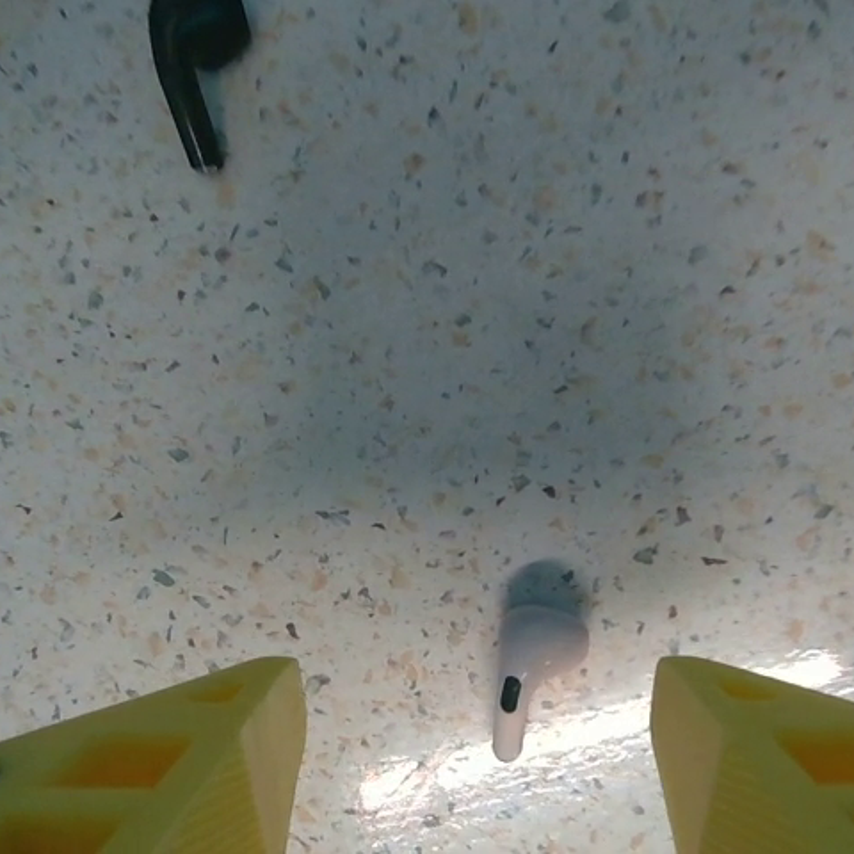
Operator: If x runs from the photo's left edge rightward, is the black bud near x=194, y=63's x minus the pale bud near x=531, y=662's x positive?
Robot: no
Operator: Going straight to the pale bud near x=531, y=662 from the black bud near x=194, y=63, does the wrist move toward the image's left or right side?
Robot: right
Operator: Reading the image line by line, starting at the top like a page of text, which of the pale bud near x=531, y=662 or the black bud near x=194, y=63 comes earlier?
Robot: the black bud
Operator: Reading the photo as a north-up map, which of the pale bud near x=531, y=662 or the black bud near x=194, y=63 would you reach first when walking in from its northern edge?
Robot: the black bud
